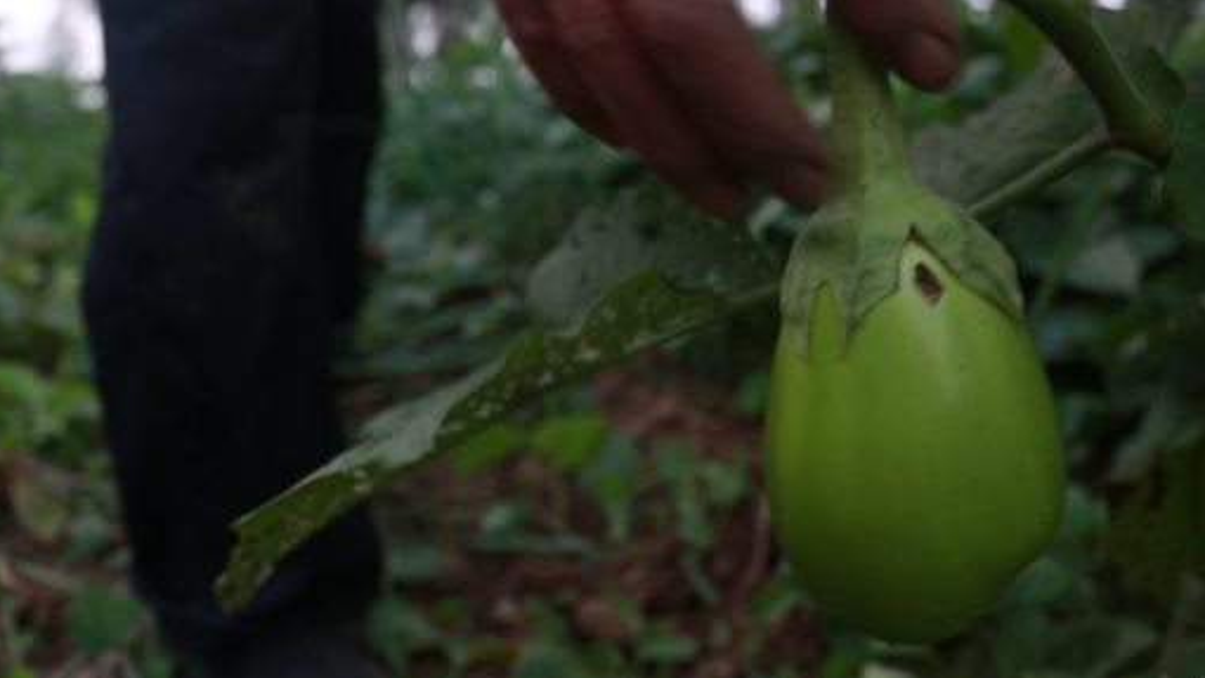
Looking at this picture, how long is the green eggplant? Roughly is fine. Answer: 143mm.
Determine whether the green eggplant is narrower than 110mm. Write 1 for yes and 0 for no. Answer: 1
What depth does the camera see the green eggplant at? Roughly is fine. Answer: 591mm.
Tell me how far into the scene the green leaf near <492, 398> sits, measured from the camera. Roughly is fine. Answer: 703mm.
